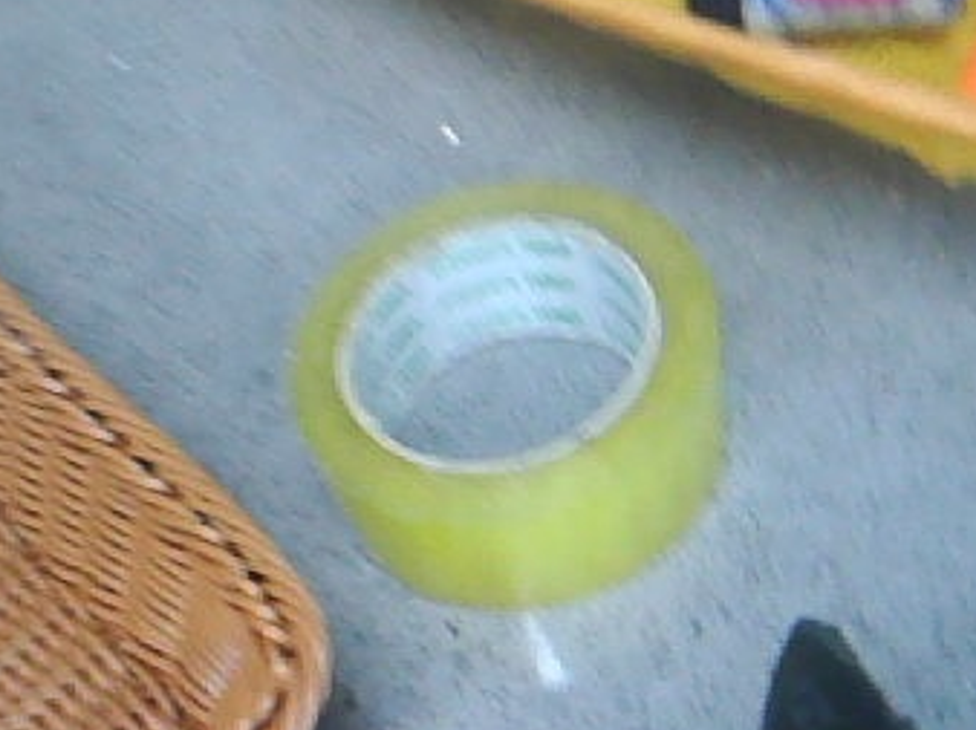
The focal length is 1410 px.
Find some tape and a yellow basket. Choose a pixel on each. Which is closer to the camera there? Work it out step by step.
Tape: at (500, 264), depth ≈ 39.1 cm
Yellow basket: at (830, 82), depth ≈ 35.4 cm
Depths: 35.4 < 39.1
Answer: yellow basket
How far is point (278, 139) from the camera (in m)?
0.491
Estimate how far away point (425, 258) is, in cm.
38.6
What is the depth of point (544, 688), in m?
0.355
